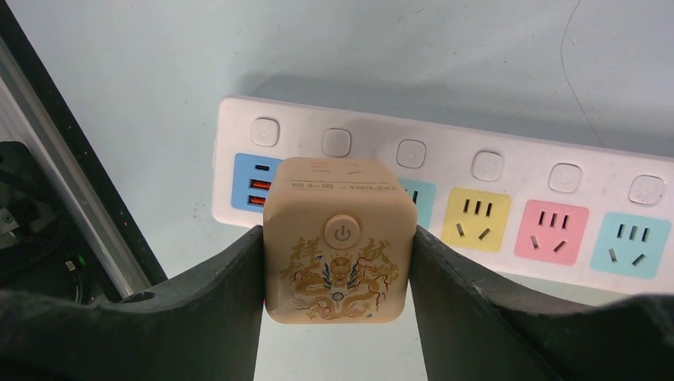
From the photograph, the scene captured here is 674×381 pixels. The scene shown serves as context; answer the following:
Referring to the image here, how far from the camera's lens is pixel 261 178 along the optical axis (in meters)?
0.199

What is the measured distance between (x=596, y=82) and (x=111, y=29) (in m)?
0.306

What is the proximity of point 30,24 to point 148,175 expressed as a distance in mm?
126

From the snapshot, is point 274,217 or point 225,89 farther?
point 225,89

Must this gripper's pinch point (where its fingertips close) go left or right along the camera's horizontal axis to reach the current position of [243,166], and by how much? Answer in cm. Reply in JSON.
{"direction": "left", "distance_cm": 5.5}

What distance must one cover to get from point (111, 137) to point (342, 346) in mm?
221

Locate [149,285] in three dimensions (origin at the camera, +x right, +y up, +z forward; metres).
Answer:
(-0.146, -0.071, 0.259)

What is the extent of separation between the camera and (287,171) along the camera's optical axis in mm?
142

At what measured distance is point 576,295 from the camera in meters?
0.223

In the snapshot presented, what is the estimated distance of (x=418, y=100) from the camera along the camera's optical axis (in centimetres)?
21.1

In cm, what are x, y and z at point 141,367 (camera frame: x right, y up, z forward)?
(-3.3, -2.9, 5.6)

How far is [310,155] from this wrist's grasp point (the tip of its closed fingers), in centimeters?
6.1

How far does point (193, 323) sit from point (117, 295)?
23.8 centimetres

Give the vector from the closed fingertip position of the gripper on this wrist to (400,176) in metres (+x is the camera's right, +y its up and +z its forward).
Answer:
(0.035, 0.026, 0.041)

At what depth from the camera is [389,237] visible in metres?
0.121

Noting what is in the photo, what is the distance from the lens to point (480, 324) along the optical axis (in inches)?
2.85

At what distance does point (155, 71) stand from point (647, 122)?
308mm

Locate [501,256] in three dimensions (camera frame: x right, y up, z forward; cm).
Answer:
(9.2, -3.7, 19.4)

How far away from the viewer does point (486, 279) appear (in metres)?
0.086

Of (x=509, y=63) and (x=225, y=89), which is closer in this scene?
(x=509, y=63)

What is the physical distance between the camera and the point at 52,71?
234 millimetres

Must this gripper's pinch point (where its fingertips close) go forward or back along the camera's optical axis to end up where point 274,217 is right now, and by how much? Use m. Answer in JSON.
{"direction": "back", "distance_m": 0.033}

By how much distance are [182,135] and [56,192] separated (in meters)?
0.107

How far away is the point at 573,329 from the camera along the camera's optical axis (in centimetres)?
4.7

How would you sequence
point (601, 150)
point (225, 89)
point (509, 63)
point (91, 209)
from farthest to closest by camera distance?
point (91, 209)
point (225, 89)
point (509, 63)
point (601, 150)

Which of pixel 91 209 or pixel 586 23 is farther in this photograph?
pixel 91 209

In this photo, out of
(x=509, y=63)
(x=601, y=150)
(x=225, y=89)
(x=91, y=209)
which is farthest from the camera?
(x=91, y=209)
